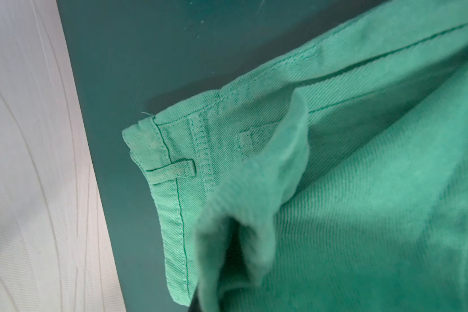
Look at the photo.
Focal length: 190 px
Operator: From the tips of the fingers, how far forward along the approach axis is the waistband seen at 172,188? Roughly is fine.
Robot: 81 millimetres.
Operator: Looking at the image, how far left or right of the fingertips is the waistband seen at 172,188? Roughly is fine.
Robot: Left 46 millimetres.
